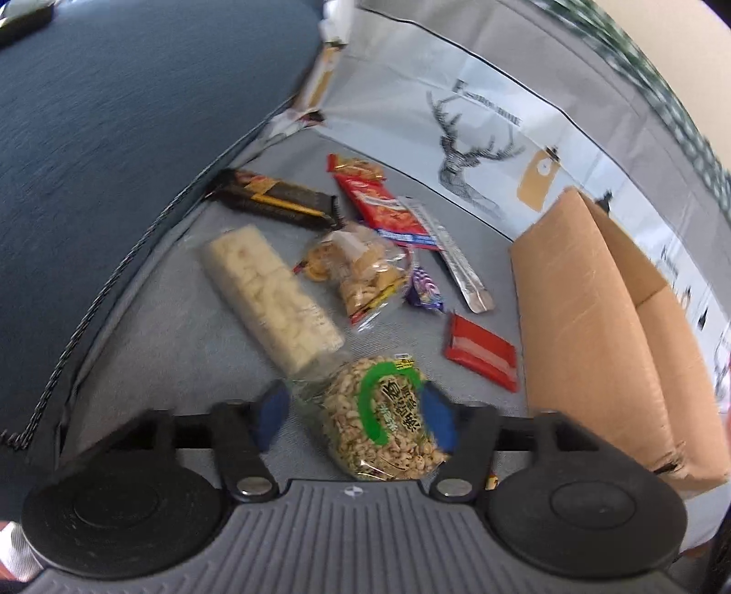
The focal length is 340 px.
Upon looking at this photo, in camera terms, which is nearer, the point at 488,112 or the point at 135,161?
the point at 135,161

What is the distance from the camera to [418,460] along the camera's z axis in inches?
7.06

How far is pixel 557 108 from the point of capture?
17.95 inches

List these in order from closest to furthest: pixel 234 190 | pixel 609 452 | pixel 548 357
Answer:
pixel 609 452
pixel 234 190
pixel 548 357

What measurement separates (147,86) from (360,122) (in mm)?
412

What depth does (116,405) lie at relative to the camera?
5.85 inches

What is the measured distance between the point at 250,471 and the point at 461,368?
0.790ft

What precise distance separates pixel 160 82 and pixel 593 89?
0.680 m

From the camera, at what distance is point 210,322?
0.207 metres

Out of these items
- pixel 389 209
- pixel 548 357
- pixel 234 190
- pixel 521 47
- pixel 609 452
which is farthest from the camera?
pixel 521 47

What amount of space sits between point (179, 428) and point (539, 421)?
0.103 meters

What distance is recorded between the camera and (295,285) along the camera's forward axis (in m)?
0.223

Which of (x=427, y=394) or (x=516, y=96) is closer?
(x=427, y=394)

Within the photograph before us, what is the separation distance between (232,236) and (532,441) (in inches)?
8.47

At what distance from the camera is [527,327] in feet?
1.100

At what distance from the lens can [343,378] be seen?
18.8 cm

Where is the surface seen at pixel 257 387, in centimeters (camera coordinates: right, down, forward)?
(-5.9, 5.0, 19.8)

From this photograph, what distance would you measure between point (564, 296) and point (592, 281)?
0.122ft

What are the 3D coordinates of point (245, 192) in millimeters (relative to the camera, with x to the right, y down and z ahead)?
(-92, -95, 263)

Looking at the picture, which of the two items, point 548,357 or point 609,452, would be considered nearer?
point 609,452

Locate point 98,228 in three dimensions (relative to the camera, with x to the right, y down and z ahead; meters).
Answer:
(-0.122, -0.037, 0.125)

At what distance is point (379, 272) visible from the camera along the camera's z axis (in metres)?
0.246

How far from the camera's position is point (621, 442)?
0.554 ft
